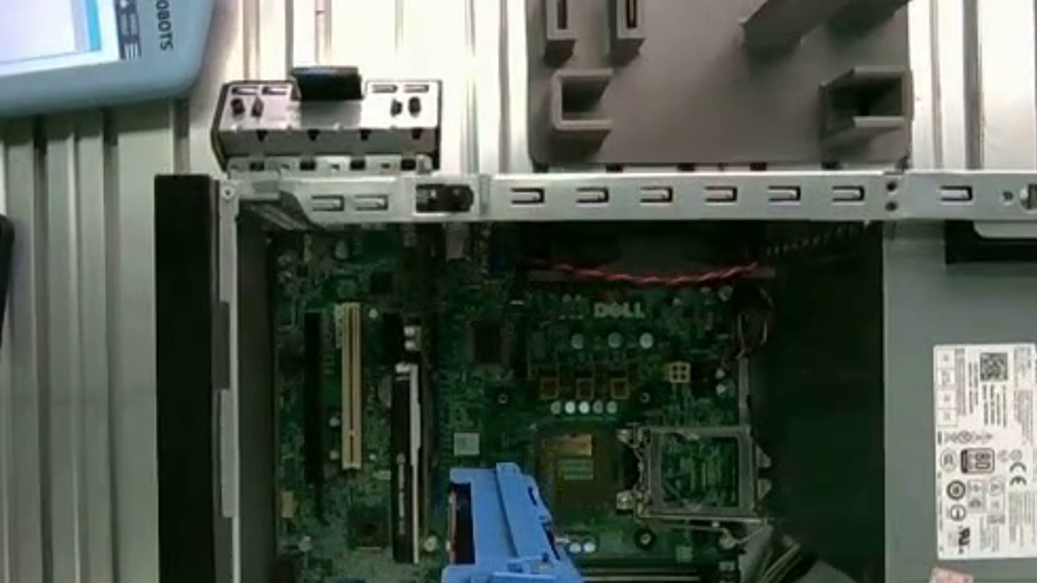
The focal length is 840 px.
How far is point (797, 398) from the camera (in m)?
0.381
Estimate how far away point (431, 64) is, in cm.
45.7
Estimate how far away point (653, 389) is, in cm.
43.9
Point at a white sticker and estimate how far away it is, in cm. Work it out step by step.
Pixel: (995, 415)
Endpoints: (992, 345), (995, 558)
Apparent size = √((995 − 992)² + (558 − 345)²) = 213 px
True size ≈ 7.7 cm
Distance = focal length × true size / apparent size = 840 × 7.7 / 213 = 30.4 cm
